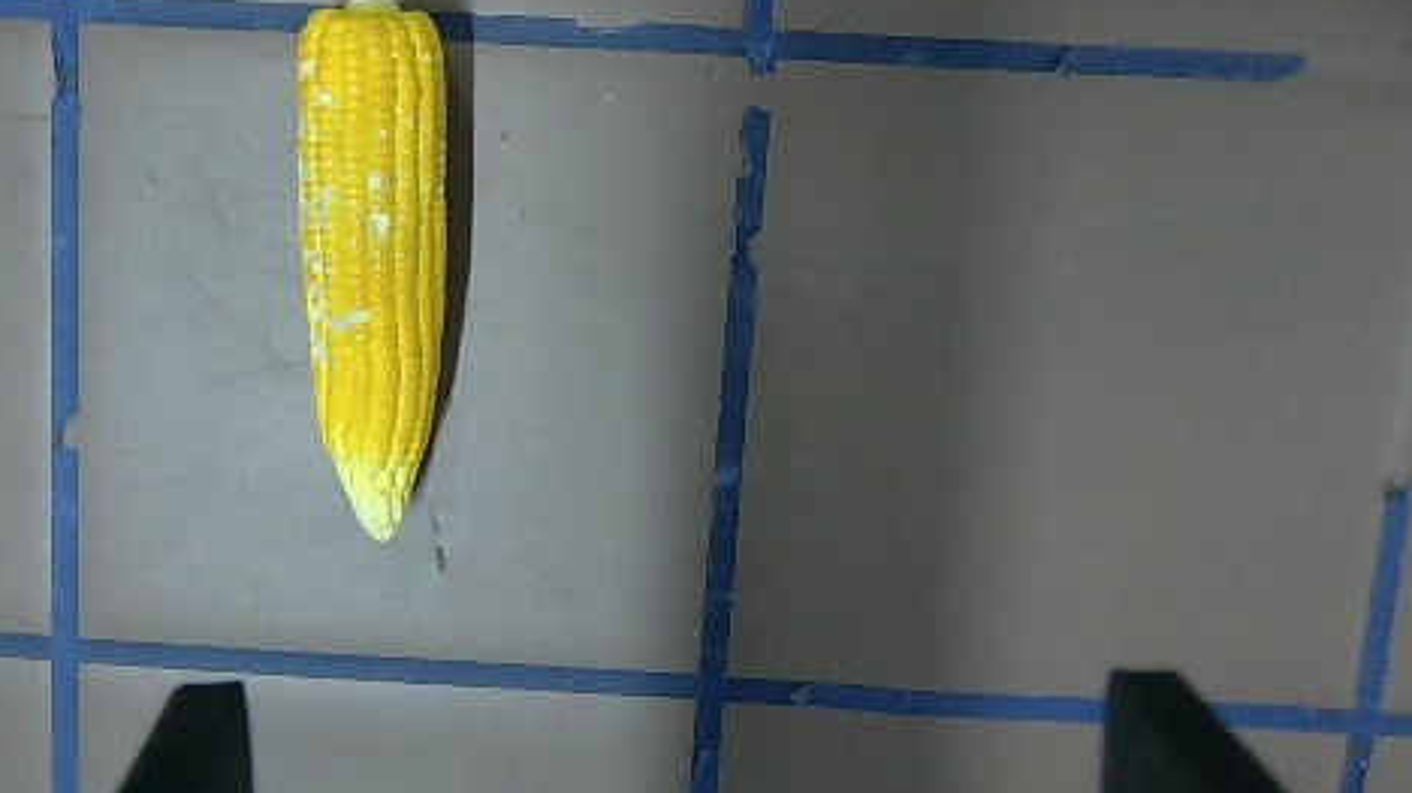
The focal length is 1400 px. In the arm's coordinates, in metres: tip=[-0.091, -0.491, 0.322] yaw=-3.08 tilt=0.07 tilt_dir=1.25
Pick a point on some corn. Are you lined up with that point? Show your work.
Corn: at (372, 52)
Where the gripper would land: (619, 208)
Offset right in the image ≈ -0.080 m
Offset up in the image ≈ 0.057 m
Image right, in the arm's axes = (cos(yaw), sin(yaw)) = (cos(-3.08), sin(-3.08)) = (-0.998, -0.062)
Image up, in the arm's axes = (-sin(yaw), cos(yaw)) = (0.062, -0.998)
Move = offset right × image right + offset up × image up = -0.080 × (-0.998, -0.062) + 0.057 × (0.062, -0.998) = (0.083, -0.052) m
Goal = tip + move = (-0.091, -0.491) + (0.083, -0.052) = (-0.008, -0.543) m
Length of the move = √(0.083² + (-0.052)²) = 0.098 m
Lined up (within 0.02 m)? 0.098 ≥ 0.02, so no
